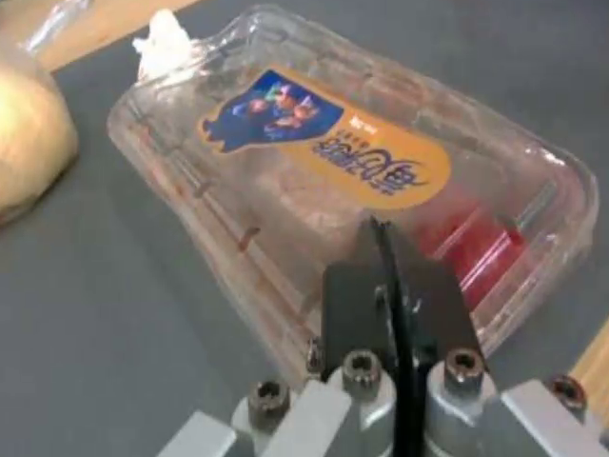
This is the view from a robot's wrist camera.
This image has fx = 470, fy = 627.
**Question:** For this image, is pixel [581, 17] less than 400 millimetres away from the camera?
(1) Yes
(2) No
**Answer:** 1

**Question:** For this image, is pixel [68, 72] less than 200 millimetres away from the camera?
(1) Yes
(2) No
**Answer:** 2

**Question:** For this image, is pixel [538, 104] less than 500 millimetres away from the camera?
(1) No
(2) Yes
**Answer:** 2

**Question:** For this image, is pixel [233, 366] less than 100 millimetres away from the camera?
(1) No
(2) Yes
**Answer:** 1

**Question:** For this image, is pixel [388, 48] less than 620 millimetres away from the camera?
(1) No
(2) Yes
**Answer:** 2

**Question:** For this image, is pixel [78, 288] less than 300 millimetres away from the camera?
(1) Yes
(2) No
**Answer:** 1

